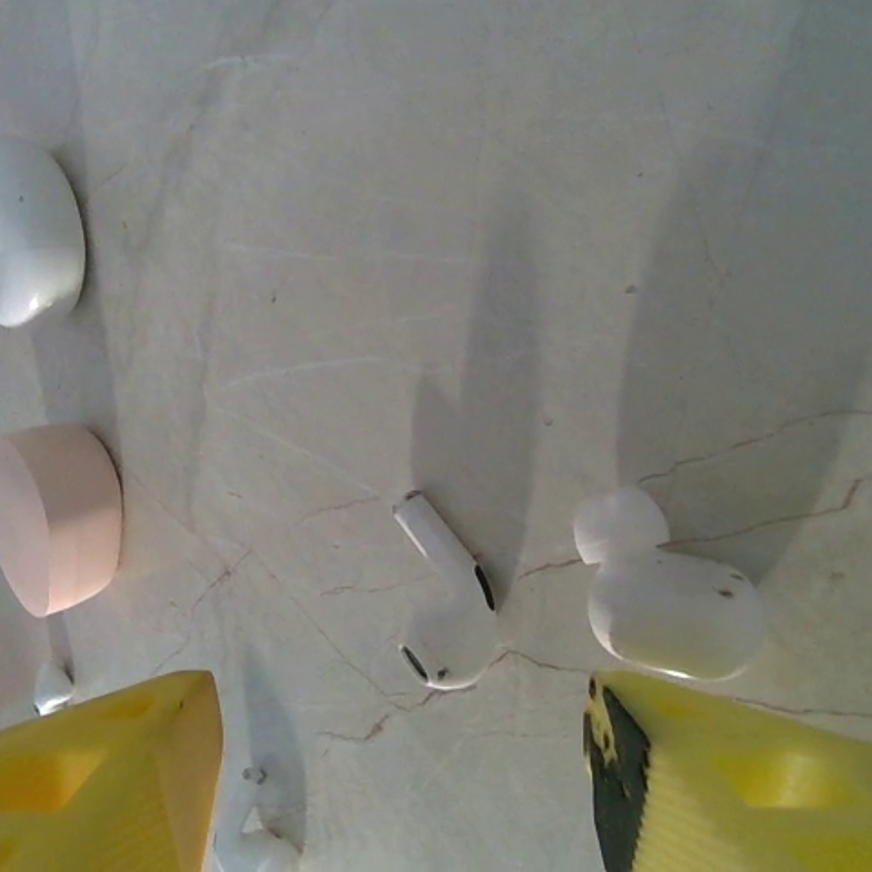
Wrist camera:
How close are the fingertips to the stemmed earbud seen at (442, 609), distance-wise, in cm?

Distance from the claw tips to the stemmed earbud seen at (442, 609) is estimated at 2.9 cm.

